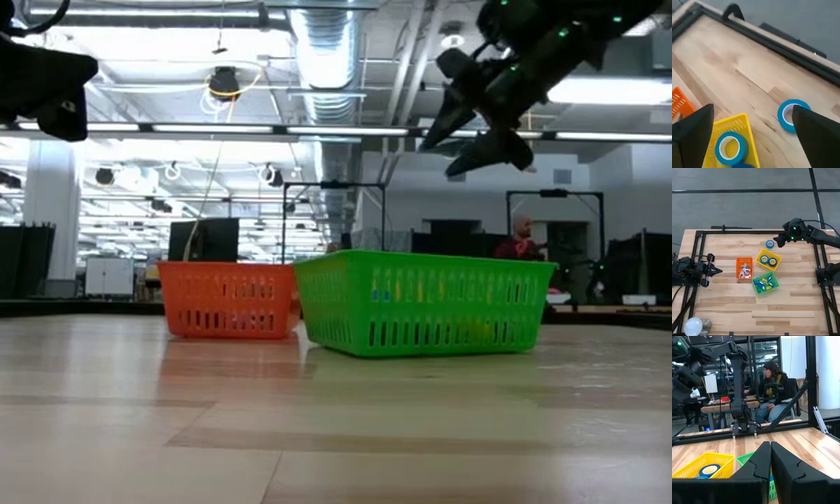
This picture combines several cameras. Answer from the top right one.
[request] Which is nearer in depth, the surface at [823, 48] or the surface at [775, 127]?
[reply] surface at [775, 127]
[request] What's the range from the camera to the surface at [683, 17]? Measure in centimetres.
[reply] 58.0
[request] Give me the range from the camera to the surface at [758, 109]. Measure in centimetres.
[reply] 33.3
